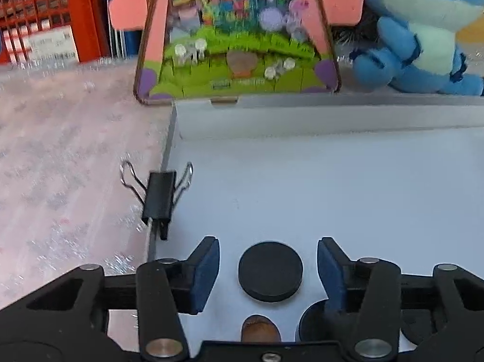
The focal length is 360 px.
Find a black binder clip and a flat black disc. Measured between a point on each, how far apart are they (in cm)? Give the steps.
Black binder clip: pixel (159, 195), depth ≈ 17.8 cm
Flat black disc: pixel (270, 272), depth ≈ 17.6 cm
Offset in the image plane ≈ 7.0 cm
Depth offset = 17.8 - 17.6 = 0.2 cm
Total distance = sqrt(offset in the image plane^2 + depth offset^2) = sqrt(7.0^2 + 0.2^2) = 7.0 cm
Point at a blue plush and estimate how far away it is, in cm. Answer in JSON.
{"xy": [421, 1], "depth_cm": 26.4}
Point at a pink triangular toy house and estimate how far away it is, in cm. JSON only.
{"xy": [236, 1], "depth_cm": 27.2}
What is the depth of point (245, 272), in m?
0.17
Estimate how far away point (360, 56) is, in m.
0.29
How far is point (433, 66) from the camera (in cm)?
30.2
